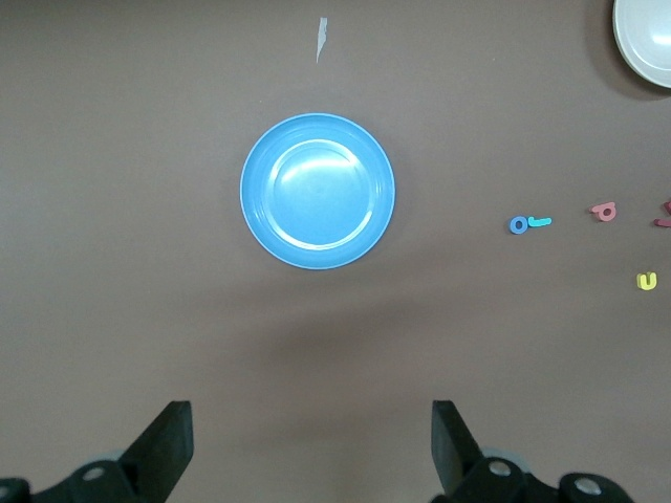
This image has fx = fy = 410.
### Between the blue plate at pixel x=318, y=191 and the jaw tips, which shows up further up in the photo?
the blue plate at pixel x=318, y=191

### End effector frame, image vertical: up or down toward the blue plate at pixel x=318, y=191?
up

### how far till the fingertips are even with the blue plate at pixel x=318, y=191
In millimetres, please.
384

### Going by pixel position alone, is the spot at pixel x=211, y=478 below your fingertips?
yes

